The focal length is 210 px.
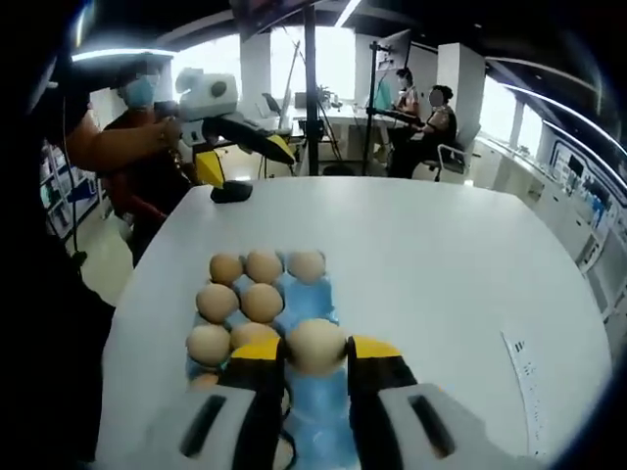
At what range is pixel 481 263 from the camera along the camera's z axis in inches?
10.91

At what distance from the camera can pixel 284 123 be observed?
0.479 meters

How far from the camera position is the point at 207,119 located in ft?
0.656

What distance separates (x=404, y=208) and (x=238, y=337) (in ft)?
1.260

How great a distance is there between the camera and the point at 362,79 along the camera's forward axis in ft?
9.604

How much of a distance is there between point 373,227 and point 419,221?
0.105 m

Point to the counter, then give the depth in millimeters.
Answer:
(441,256), 295 millimeters

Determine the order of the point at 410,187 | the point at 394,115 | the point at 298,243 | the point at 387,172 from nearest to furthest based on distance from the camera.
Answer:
the point at 298,243, the point at 410,187, the point at 394,115, the point at 387,172

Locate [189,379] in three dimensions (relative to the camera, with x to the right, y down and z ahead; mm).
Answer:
(-111, 121, 124)

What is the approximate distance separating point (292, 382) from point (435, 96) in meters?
2.397

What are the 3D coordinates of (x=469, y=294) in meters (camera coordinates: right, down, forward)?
(0.225, 0.078, 0.234)

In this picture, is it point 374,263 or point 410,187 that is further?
point 410,187

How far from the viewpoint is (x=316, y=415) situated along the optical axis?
0.120m

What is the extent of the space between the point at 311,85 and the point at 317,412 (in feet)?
2.398

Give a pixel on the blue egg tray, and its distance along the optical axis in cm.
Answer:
(312, 411), 12.2 cm

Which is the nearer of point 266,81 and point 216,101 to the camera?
point 216,101

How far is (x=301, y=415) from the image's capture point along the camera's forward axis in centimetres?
11.5

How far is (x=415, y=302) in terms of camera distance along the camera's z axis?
0.233 metres

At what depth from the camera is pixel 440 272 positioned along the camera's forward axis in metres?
0.269
